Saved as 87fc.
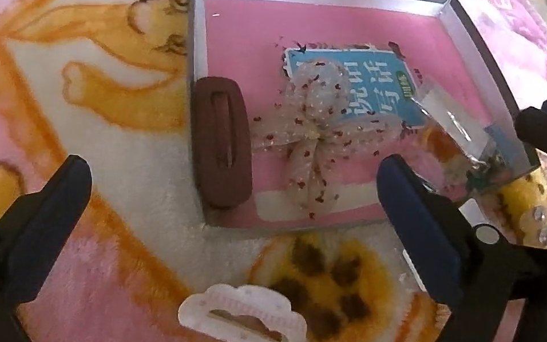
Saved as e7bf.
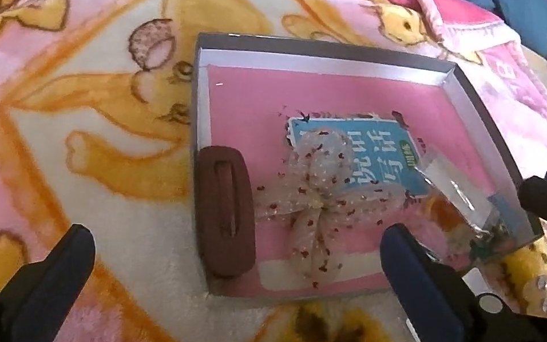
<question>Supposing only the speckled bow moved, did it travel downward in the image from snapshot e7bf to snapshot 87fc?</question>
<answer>No.</answer>
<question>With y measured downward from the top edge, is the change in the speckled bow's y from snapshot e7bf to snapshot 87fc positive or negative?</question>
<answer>Negative.</answer>
